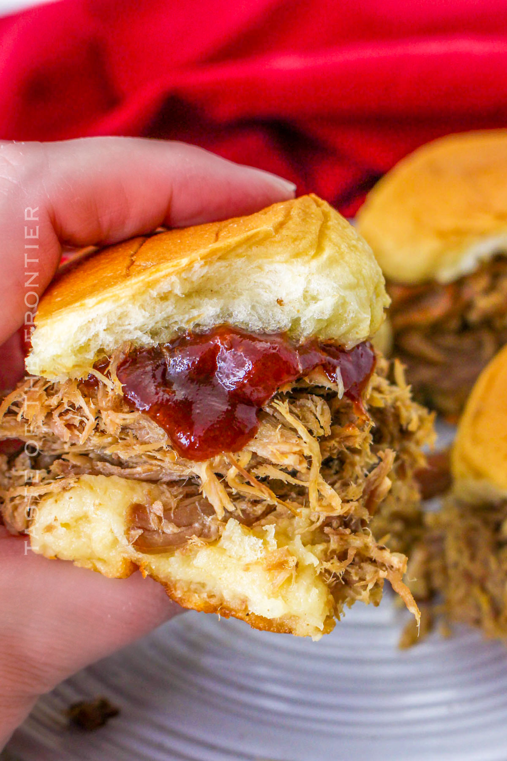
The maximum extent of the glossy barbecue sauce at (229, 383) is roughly 43 millimetres.
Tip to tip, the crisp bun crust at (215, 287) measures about 60 millimetres.
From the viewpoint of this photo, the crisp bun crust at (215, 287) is 170 millimetres away.
